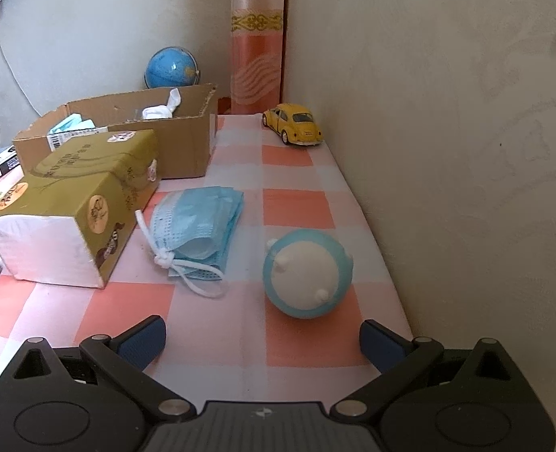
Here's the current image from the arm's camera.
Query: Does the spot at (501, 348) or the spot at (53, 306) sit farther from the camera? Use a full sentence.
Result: Looking at the spot at (501, 348) and the spot at (53, 306), the one further back is the spot at (53, 306).
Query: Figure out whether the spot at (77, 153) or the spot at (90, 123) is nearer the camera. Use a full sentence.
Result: Of the spot at (77, 153) and the spot at (90, 123), the one nearer the lens is the spot at (77, 153).
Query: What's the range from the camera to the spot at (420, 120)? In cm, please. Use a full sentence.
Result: Measured from the camera, the spot at (420, 120) is 16.6 cm away.
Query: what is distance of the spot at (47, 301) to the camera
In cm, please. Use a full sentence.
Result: Along the camera's viewing axis, the spot at (47, 301) is 15.2 cm out.
